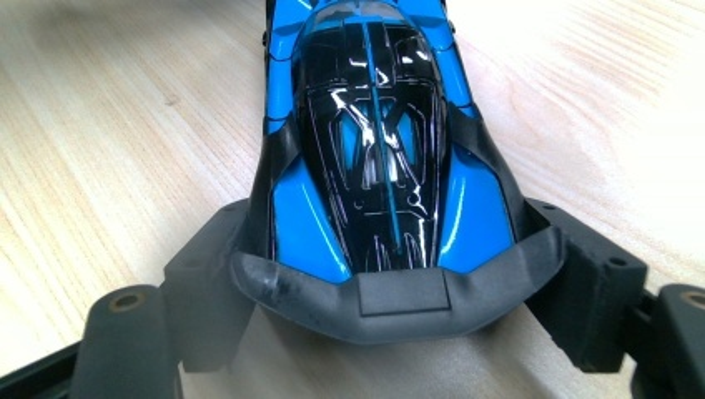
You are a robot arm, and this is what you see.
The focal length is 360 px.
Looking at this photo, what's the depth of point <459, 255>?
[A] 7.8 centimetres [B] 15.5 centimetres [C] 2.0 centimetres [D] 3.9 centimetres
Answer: [A]
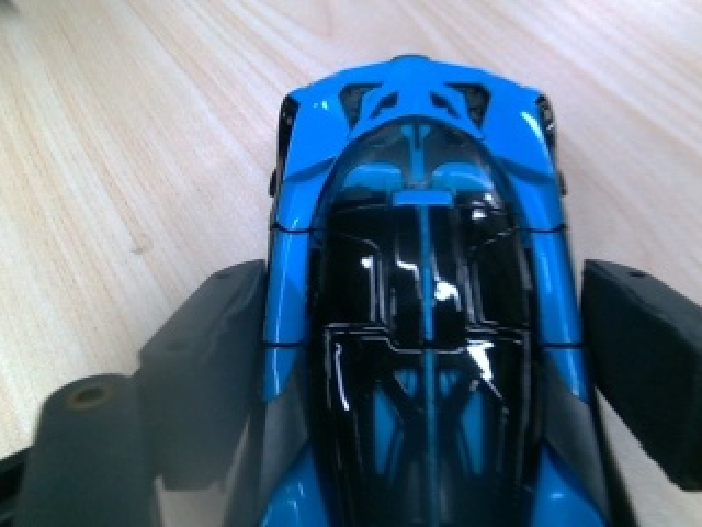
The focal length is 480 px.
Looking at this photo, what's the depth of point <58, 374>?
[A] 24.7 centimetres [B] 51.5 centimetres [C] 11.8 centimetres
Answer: [C]
